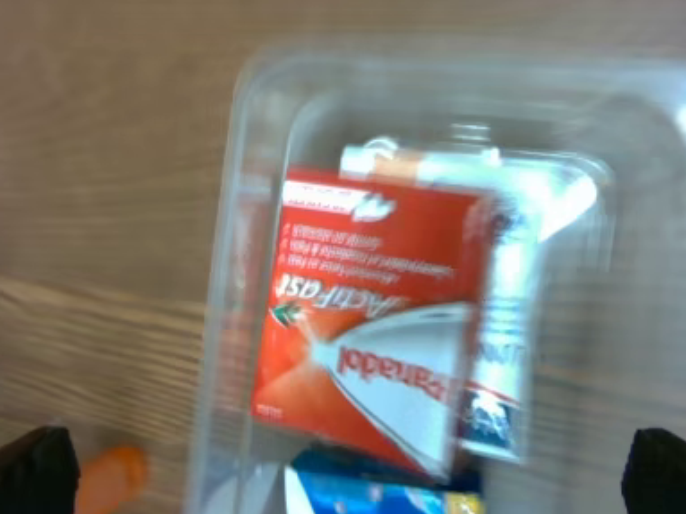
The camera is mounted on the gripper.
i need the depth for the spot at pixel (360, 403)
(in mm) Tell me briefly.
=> Somewhere near 188 mm.
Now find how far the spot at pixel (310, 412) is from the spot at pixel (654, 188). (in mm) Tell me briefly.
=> Just about 158 mm.
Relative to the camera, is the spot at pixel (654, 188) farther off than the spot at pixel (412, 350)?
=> yes
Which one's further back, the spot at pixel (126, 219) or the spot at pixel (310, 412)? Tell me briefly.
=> The spot at pixel (126, 219), by depth.
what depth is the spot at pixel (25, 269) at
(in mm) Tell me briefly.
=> Depth: 310 mm.
